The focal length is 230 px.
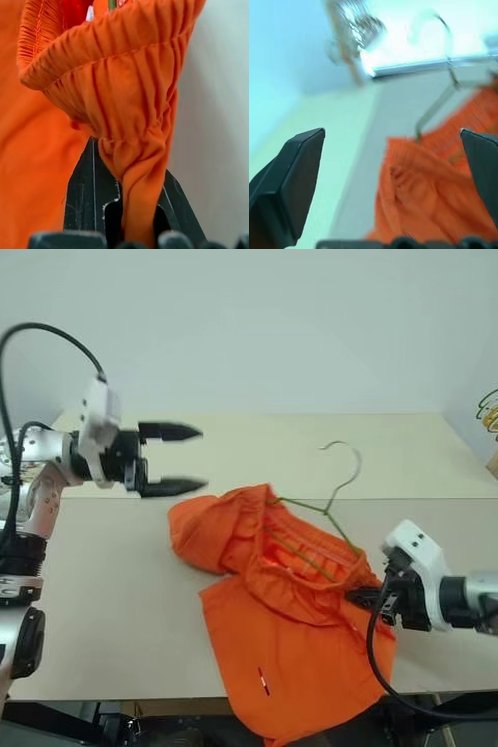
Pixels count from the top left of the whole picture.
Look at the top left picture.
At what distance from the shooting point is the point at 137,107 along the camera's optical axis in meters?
0.057

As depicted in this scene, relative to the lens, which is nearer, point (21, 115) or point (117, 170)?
point (117, 170)

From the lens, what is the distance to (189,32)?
64 millimetres

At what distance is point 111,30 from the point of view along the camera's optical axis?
0.054 m

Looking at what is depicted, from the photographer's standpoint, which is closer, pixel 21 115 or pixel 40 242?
pixel 40 242

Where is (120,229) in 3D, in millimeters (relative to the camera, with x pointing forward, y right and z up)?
(60, -1, -28)

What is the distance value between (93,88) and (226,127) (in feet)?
0.530

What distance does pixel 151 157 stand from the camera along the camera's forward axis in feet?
0.195

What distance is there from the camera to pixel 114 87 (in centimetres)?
5.6

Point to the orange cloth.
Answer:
[135, 197]

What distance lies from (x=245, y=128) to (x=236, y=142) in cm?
1.3

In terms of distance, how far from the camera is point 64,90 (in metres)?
0.063

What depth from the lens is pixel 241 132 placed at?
0.627 ft

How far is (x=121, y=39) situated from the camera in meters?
0.055

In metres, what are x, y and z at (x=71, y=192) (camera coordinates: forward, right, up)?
(0.060, -0.014, -0.018)
